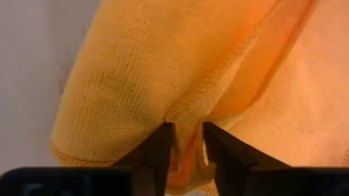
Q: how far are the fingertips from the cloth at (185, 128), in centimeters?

About 0.4 cm.

